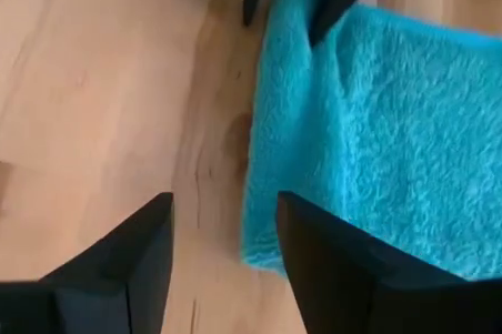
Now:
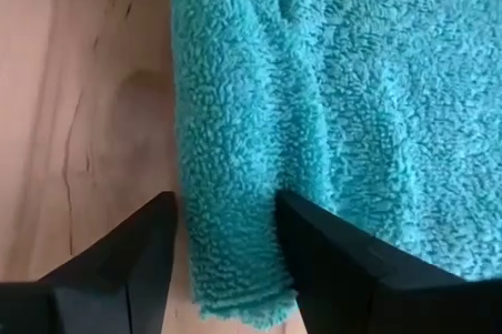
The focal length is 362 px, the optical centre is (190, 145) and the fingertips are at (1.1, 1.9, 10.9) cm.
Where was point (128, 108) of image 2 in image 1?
[235, 138]
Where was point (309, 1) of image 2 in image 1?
[361, 74]
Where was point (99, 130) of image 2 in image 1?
[217, 151]
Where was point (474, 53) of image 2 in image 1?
[491, 117]
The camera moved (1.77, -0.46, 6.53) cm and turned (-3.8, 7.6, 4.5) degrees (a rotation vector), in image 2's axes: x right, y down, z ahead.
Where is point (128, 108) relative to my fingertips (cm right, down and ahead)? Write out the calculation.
In image 1: (235, 138)
Lens distortion: small
Corrected for the turn = (235, 138) rotated by (3.8, -7.6, -4.5) degrees = (185, 112)
Disparity in x = 185 - 128 = 57 px
Pixels from centre = 185 - 190 = -5 px
Depth = (focal length × move right - pixels from centre × move ahead) / disparity = (362 × 1.77 - (-5) × 6.53) / 57 = (640.74 - (-32.65)) / 57 = 673.39 / 57 = 11.8 cm
Right of the camera = (x - centre x) × depth / focal length = (128 - 190) × 11.8 / 362 = -2.0 cm
Down from the camera = (y - centre y) × depth / focal length = (108 - 145) × 11.8 / 362 = -1.2 cm
Offset = (right, down, depth) - fingertips = (-2.0, -1.2, 11.8) - (1.1, 1.9, 10.9) = (-3.1, -3.1, 0.9) cm
Between the fingers? no
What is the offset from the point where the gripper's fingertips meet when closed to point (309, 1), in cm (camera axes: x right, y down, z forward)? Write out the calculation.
In image 1: (361, 74)
Lens distortion: small
Corrected for the turn = (361, 74) rotated by (3.8, -7.6, -4.5) degrees = (301, 42)
Disparity in y = 42 - 1 = 41 px
Pixels from centre = 42 - 145 = -103 px
Depth = (focal length × move down - pixels from centre × move ahead) / disparity = (362 × (-0.46) - (-103) × 6.53) / 41 = (-166.52 - (-672.59)) / 41 = 506.07 / 41 = 12.3 cm
Right of the camera = (x - centre x) × depth / focal length = (309 - 190) × 12.3 / 362 = 4.0 cm
Down from the camera = (y - centre y) × depth / focal length = (1 - 145) × 12.3 / 362 = -4.9 cm
Offset = (right, down, depth) - fingertips = (4.0, -4.9, 12.3) - (1.1, 1.9, 10.9) = (2.9, -6.8, 1.4) cm
Between the fingers? no
